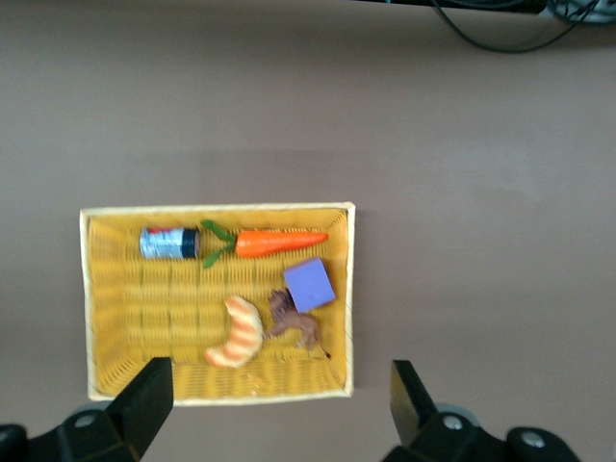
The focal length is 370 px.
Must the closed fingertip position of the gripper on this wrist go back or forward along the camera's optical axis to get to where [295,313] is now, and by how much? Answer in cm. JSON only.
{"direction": "forward", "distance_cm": 41.6}

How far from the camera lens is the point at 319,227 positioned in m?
0.605

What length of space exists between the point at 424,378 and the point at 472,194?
0.321 meters

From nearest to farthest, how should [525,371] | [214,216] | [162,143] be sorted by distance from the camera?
[214,216], [162,143], [525,371]

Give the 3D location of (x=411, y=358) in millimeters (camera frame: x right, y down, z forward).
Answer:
(171, 213, 627)

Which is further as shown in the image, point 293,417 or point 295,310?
point 293,417

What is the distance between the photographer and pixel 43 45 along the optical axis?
0.567m

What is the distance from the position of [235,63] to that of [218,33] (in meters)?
0.052

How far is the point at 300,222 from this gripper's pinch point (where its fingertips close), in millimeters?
430

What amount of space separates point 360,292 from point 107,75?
0.528 meters

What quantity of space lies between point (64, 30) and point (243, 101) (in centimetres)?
29.0

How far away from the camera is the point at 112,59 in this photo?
574 millimetres

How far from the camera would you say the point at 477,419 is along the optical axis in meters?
0.640

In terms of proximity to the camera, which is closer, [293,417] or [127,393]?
[127,393]

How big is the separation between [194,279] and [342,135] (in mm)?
333

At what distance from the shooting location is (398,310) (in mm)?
621

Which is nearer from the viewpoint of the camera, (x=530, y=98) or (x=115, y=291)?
(x=115, y=291)

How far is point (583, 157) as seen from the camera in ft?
2.053

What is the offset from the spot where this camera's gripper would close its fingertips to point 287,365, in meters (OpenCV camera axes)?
(-0.027, 0.157, 0.442)

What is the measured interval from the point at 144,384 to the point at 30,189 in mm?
605

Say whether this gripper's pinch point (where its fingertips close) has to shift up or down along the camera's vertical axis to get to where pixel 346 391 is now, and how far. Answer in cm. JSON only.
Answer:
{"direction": "down", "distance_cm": 17.9}

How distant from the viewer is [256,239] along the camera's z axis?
57.1cm

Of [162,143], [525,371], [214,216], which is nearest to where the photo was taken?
[214,216]

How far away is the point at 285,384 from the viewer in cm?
57.1

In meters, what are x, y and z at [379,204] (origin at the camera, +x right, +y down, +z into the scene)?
(0.113, -0.046, 0.611)

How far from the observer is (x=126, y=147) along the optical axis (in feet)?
1.913

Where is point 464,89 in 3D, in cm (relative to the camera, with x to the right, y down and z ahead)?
(25.3, -23.6, 60.9)
